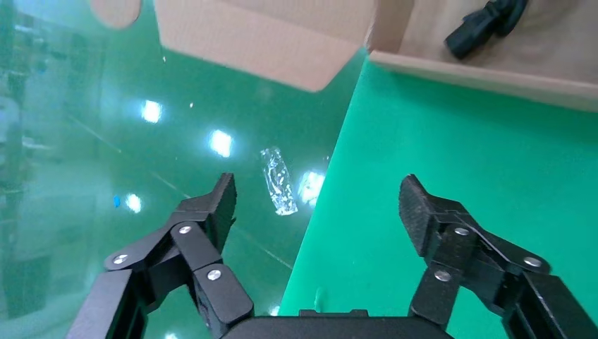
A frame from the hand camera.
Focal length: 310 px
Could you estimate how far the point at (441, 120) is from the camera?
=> about 10.1 inches
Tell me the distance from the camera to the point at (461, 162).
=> about 9.8 inches
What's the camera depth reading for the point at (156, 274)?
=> about 4.0 inches
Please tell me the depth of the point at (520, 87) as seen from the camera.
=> about 8.5 inches
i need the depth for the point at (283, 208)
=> about 14.4 inches
